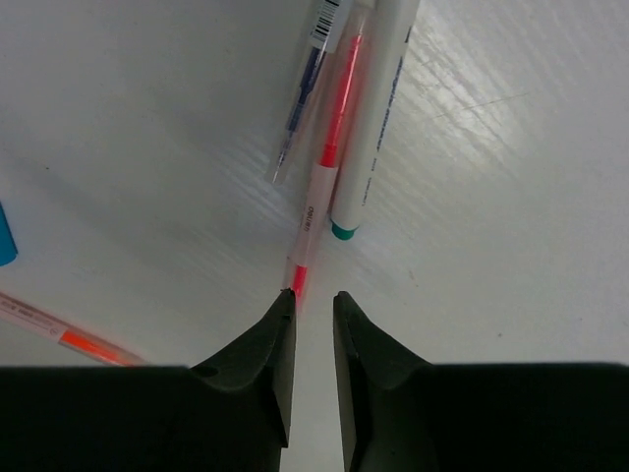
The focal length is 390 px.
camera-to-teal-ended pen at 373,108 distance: 13.6 centimeters
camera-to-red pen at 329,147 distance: 14.8 centimeters
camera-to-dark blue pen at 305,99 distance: 14.0 centimeters
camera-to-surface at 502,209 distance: 16.3 centimeters
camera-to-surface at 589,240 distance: 16.9 centimeters
